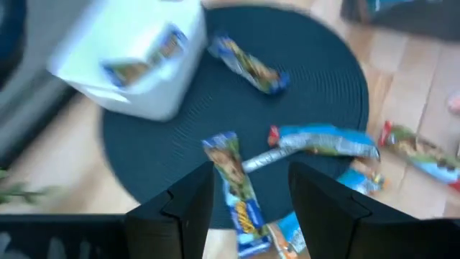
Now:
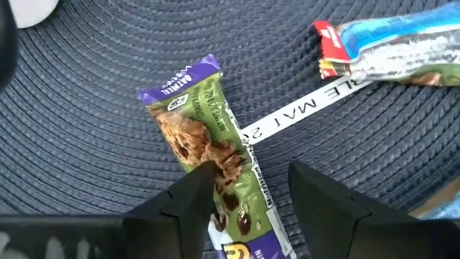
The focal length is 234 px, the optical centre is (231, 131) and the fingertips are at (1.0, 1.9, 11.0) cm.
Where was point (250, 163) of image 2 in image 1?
[246, 176]
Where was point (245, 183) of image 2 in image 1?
[242, 180]
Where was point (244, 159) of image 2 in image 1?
[244, 172]
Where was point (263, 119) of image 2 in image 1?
[251, 161]
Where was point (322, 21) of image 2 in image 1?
[272, 125]
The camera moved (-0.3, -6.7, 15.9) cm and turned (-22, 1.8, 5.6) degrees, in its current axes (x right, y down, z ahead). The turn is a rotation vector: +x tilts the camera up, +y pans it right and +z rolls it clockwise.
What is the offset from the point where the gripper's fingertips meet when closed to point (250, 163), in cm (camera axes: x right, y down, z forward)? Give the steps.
Match in image 1: (246, 176)
Lens distortion: small
With the camera's turn undone = (246, 176) rotated by (22, -1.8, -5.6) degrees = (238, 84)
Shift in y = 84 − 163 = -79 px
Pixels from centre = 84 − 131 = -47 px
Depth = (focal length × move down − pixels from centre × move ahead) ÷ shift = (234 × (-6.7) − (-47) × 15.9) ÷ (-79) = (-1567.8 − (-747.3)) ÷ (-79) = -820.5 ÷ (-79) = 10.4 cm
Right of the camera = (x − centre x) × depth ÷ focal length = (250 − 231) × 10.4 ÷ 234 = 0.8 cm
Down from the camera = (y − centre y) × depth ÷ focal length = (163 − 131) × 10.4 ÷ 234 = 1.4 cm
From the fingertips = (right, down, depth) − fingertips = (0.8, 1.4, 10.4) − (1.0, 1.9, 11.0) = (-0.2, -0.5, -0.6) cm
Would closing now pinch that exact spot? yes
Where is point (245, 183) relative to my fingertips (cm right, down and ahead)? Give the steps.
Match in image 1: (242, 180)
Lens distortion: small
With the camera's turn undone = (242, 180) rotated by (22, -1.8, -5.6) degrees = (235, 88)
Shift in y = 88 − 183 = -95 px
Pixels from centre = 88 − 131 = -43 px
Depth = (focal length × move down − pixels from centre × move ahead) ÷ shift = (234 × (-6.7) − (-43) × 15.9) ÷ (-95) = (-1567.8 − (-683.7)) ÷ (-95) = -884.1 ÷ (-95) = 9.3 cm
Right of the camera = (x − centre x) × depth ÷ focal length = (245 − 231) × 9.3 ÷ 234 = 0.6 cm
Down from the camera = (y − centre y) × depth ÷ focal length = (183 − 131) × 9.3 ÷ 234 = 2.1 cm
From the fingertips = (right, down, depth) − fingertips = (0.6, 2.1, 9.3) − (1.0, 1.9, 11.0) = (-0.4, 0.2, -1.7) cm
Would closing now pinch that exact spot? yes
